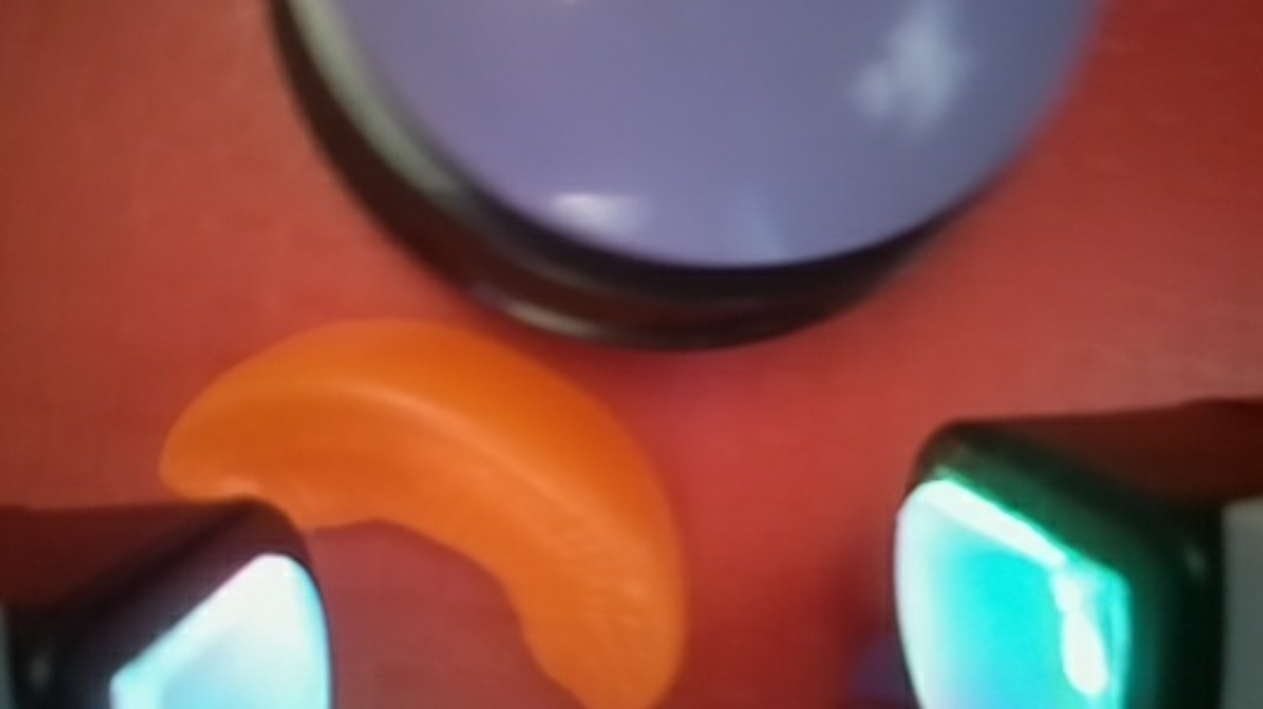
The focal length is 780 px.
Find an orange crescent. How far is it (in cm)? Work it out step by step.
Pixel: (460, 491)
Edges: (239, 365), (687, 601)
Apparent size = sqrt((687 - 239)**2 + (601 - 365)**2) = 506 px
True size ~ 5.4 cm
Depth = focal length * true size / apparent size = 780 * 5.4 / 506 = 8.3 cm
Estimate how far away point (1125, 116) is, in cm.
9.9
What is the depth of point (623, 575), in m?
0.081
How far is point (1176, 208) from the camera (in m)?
0.099
